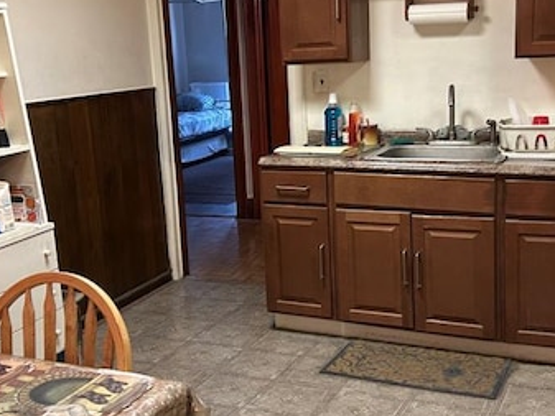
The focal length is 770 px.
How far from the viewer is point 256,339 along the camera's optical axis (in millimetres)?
3853

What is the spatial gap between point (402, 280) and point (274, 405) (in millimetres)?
874

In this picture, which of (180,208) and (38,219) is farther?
(180,208)

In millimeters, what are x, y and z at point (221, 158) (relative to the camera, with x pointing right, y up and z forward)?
(-698, 616, 9565)

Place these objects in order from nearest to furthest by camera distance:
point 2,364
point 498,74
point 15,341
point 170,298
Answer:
point 2,364 < point 15,341 < point 498,74 < point 170,298

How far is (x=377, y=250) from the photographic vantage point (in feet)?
11.8

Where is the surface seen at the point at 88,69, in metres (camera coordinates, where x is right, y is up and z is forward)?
(-1.02, 0.74, 4.11)

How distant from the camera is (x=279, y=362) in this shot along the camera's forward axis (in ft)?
11.7

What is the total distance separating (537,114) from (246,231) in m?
2.85

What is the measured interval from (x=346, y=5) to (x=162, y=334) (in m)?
1.91

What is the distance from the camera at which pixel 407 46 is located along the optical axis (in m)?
3.98

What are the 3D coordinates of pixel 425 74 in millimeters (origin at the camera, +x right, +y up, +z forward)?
(764, 689, 3972)

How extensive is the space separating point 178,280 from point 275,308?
1.14 meters

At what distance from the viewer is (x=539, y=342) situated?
337 centimetres

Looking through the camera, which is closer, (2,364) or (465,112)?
(2,364)

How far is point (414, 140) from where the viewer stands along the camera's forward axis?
13.1 ft

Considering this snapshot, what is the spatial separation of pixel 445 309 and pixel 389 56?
4.51ft

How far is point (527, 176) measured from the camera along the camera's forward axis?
3.23 meters

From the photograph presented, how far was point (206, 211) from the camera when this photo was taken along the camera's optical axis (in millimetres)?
6915

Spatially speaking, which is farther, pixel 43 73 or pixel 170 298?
pixel 170 298

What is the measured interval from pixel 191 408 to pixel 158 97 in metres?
3.23

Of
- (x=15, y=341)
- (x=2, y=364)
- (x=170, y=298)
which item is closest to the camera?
(x=2, y=364)

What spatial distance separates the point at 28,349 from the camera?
196cm
